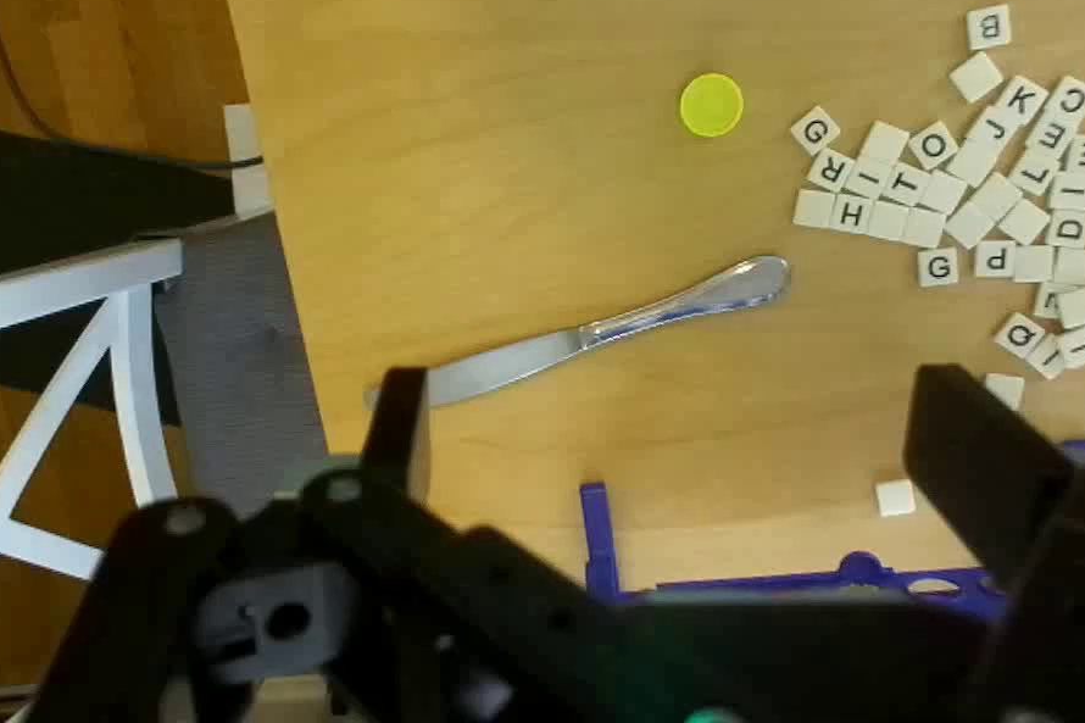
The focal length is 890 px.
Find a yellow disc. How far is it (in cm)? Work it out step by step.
Location: (712, 96)
Endpoints: (679, 105), (743, 105)
Size in the image = 743 − 679 = 64 px
Physical size ≈ 3.2 cm
Depth = focal length × physical size ÷ size in the image = 890 × 3.2 ÷ 64 = 44.5 cm
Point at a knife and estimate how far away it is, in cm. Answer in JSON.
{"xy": [750, 285], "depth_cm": 48.0}
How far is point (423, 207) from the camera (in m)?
0.497
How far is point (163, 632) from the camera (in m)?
0.089
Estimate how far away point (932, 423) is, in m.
0.151
